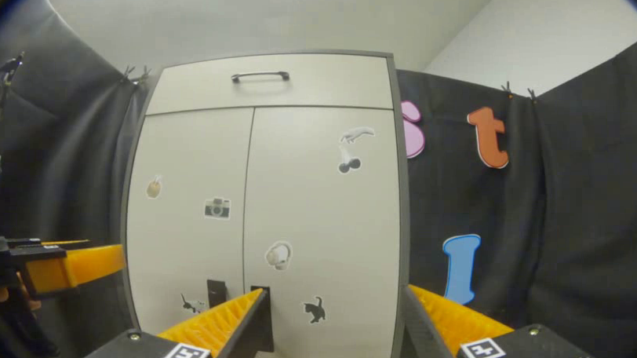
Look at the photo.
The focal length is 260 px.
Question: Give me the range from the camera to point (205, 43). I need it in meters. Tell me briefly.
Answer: The camera's distance to point (205, 43) comes out to 1.852 m.

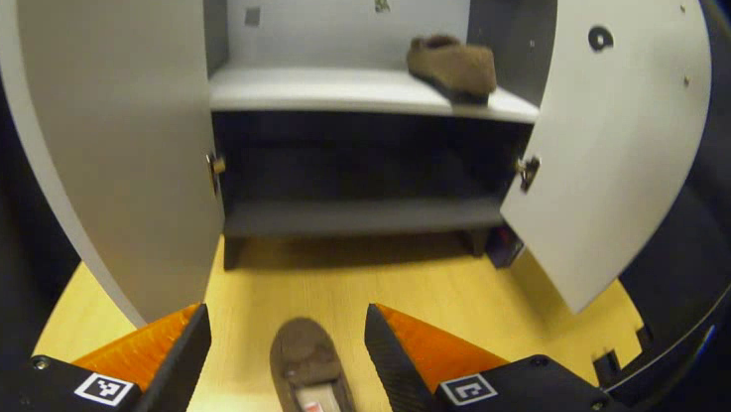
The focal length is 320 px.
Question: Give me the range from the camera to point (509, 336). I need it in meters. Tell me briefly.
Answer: The camera's distance to point (509, 336) comes out to 0.469 m.

